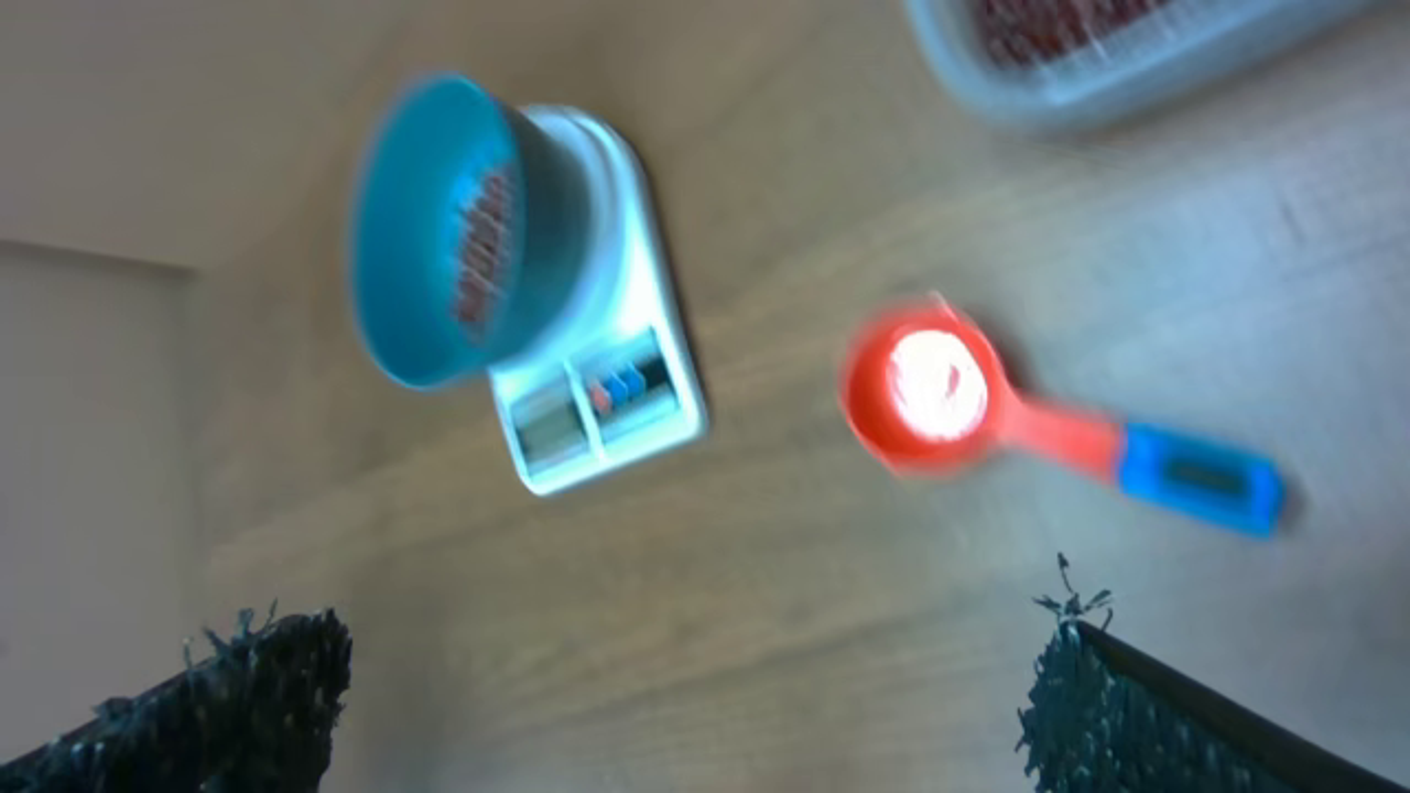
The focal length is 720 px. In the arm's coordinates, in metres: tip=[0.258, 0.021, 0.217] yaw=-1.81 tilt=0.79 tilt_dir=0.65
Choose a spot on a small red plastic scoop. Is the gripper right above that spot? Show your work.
Small red plastic scoop: pixel (933, 404)
Going straight down, the gripper lands at: (1069, 503)
Offset right in the image ≈ -0.047 m
Offset up in the image ≈ 0.038 m
Image right, in the arm's axes = (cos(yaw), sin(yaw)) = (cos(-1.81), sin(-1.81)) = (-0.237, -0.972)
Image up, in the arm's axes = (-sin(yaw), cos(yaw)) = (0.972, -0.237)
Move = offset right * image right + offset up * image up = -0.047 * (-0.237, -0.972) + 0.038 * (0.972, -0.237) = (0.048, 0.037) m
New position = tip + move = (0.258, 0.021) + (0.048, 0.037) = (0.306, 0.058) m
Length of the move = sqrt(0.048^2 + 0.037^2) = 0.061 m
Lined up (within 0.02 m)? 0.061 >= 0.02, so no
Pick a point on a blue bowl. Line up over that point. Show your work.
Blue bowl: pixel (448, 320)
Going straight down, the gripper lands at: (1069, 503)
Offset right in the image ≈ -0.347 m
Offset up in the image ≈ 0.092 m
Image right, in the arm's axes = (cos(yaw), sin(yaw)) = (cos(-1.81), sin(-1.81)) = (-0.237, -0.972)
Image up, in the arm's axes = (-sin(yaw), cos(yaw)) = (0.972, -0.237)
Move = offset right * image right + offset up * image up = -0.347 * (-0.237, -0.972) + 0.092 * (0.972, -0.237) = (0.172, 0.315) m
New position = tip + move = (0.258, 0.021) + (0.172, 0.315) = (0.430, 0.336) m
Length of the move = sqrt(0.172^2 + 0.315^2) = 0.359 m
Already lined up (within 0.02 m)? 0.359 >= 0.02, so no
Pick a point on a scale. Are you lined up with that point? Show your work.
Scale: pixel (600, 404)
Going straight down, the gripper lands at: (1069, 503)
Offset right in the image ≈ -0.244 m
Offset up in the image ≈ 0.039 m
Image right, in the arm's axes = (cos(yaw), sin(yaw)) = (cos(-1.81), sin(-1.81)) = (-0.237, -0.972)
Image up, in the arm's axes = (-sin(yaw), cos(yaw)) = (0.972, -0.237)
Move = offset right * image right + offset up * image up = -0.244 * (-0.237, -0.972) + 0.039 * (0.972, -0.237) = (0.096, 0.228) m
New position = tip + move = (0.258, 0.021) + (0.096, 0.228) = (0.354, 0.249) m
Length of the move = sqrt(0.096^2 + 0.228^2) = 0.247 m
Lined up (within 0.02 m)? 0.247 >= 0.02, so no
